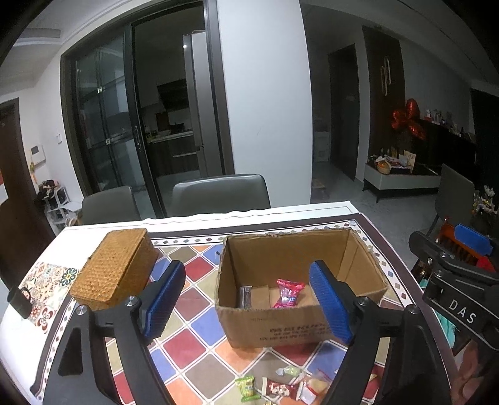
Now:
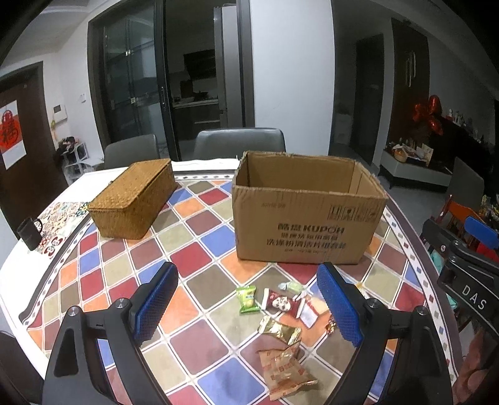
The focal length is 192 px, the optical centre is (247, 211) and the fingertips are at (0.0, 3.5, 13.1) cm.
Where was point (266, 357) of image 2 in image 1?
out of view
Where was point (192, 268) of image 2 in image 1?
[188, 358]
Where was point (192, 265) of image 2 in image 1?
[187, 354]
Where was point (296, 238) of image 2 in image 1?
[290, 334]
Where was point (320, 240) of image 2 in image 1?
[315, 331]
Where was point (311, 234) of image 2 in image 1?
[305, 330]
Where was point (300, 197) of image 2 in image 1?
[292, 312]
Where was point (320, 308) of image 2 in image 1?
[318, 388]
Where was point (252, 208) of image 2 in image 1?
[241, 321]
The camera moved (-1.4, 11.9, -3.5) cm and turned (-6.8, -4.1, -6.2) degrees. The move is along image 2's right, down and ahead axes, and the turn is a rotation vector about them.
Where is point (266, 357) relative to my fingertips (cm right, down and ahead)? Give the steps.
Same point in image 1: out of view, so can't triangulate
Estimated depth ≈ 19.1 cm
Right of the camera ≈ 2.4 cm
Down from the camera ≈ 18.4 cm
Offset = (right, down, depth) - fingertips = (2.4, 18.4, 19.1) - (0.0, 3.5, 13.1) = (2.4, 14.9, 6.0) cm
Would the fingertips close on that exact spot? no
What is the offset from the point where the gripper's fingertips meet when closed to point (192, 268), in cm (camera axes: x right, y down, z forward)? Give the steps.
Same point in image 1: (188, 358)
Lens distortion: too large to triangulate
Estimated depth ≈ 33.3 cm
Right of the camera ≈ -10.1 cm
Down from the camera ≈ 10.4 cm
Offset = (right, down, depth) - fingertips = (-10.1, 10.4, 33.3) - (0.0, 3.5, 13.1) = (-10.1, 6.9, 20.2) cm
Would the fingertips close on that exact spot? no
